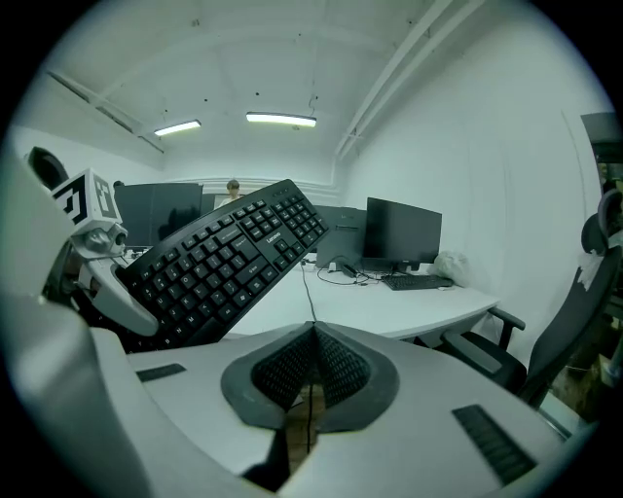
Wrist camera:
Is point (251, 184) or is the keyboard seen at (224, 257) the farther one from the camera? point (251, 184)
